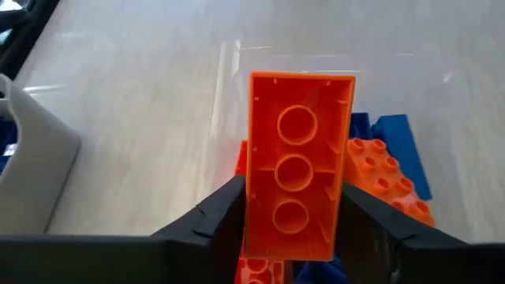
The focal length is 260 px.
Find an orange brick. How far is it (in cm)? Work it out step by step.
Position in the image: (297, 187)
Edges: (292, 260), (302, 73)
Size in pixels = √((302 - 292)² + (260 - 73)²) = 187 px
True size ≈ 6.3 cm
Distance from the camera = focal length × true size / size in pixels = 260 × 6.3 / 187 = 8.8 cm
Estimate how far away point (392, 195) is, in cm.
14.1
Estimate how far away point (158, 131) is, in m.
0.257
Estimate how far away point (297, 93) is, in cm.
8.2
